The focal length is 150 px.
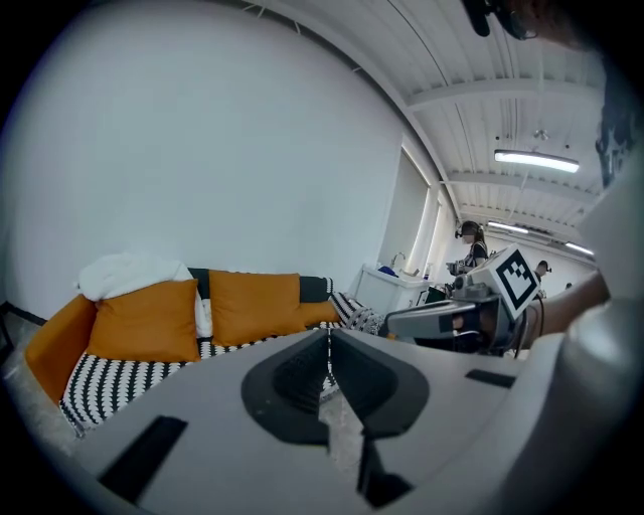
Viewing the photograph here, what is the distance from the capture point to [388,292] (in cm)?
132.1

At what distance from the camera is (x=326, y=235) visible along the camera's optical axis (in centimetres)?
119.7

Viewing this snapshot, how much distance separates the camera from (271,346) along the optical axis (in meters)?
0.081

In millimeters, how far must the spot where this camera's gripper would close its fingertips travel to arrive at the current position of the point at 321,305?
1026

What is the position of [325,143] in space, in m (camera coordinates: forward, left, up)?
(0.994, -0.013, 0.862)

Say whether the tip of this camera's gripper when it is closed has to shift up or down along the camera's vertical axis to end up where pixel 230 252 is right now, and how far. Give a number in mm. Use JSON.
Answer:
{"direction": "up", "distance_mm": 77}

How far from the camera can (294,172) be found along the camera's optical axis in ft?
3.041

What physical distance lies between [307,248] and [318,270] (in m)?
0.211

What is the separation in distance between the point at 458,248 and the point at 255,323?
5.625 metres

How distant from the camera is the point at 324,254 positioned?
1.228 metres

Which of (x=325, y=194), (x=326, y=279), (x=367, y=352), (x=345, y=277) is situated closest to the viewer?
(x=367, y=352)

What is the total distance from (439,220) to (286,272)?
3.991 metres

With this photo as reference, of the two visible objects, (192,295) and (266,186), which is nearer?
(192,295)

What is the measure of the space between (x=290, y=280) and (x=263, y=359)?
0.889m

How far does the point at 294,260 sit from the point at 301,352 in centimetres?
101.7

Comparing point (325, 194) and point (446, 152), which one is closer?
point (325, 194)

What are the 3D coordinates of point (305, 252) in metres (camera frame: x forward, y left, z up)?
(1.117, 0.137, 0.030)

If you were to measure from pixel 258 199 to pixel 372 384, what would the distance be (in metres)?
0.974

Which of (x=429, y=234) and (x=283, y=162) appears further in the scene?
(x=429, y=234)

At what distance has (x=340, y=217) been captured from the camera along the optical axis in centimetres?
123.9

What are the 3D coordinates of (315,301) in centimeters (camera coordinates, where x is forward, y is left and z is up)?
(110.8, 6.3, -33.1)

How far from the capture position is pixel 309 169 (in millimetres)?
980

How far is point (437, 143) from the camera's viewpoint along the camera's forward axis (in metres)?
1.760

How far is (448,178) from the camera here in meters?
2.405

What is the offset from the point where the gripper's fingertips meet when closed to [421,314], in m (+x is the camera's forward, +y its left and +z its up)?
(0.034, -0.098, -0.009)

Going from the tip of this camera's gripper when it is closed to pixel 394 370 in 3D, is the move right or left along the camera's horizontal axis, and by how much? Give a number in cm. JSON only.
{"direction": "right", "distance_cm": 2.3}

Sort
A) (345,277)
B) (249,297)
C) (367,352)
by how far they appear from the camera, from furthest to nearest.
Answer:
(345,277) > (249,297) > (367,352)
